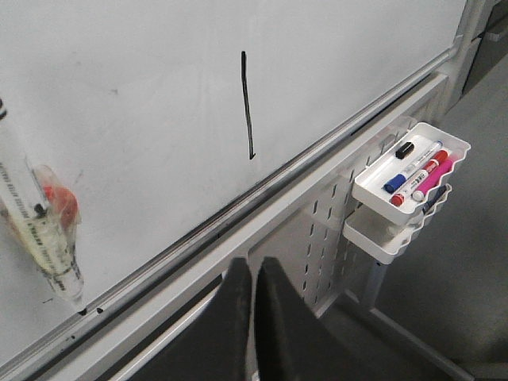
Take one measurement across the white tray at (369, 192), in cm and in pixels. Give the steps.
True size ≈ 9.2 cm
Opposite edges: (388, 150), (435, 192)
Size in pixels = √((435 − 388)² + (192 − 150)²) = 63 px
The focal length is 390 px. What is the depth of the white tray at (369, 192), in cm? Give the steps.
Depth = focal length × true size ÷ size in pixels = 390 × 9.2 ÷ 63 = 57.0 cm
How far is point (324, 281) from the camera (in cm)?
65.7
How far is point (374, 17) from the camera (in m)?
0.359
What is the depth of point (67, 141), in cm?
18.8
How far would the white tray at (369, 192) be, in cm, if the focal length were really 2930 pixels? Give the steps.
Depth = focal length × true size ÷ size in pixels = 2930 × 9.2 ÷ 63 = 427.9 cm
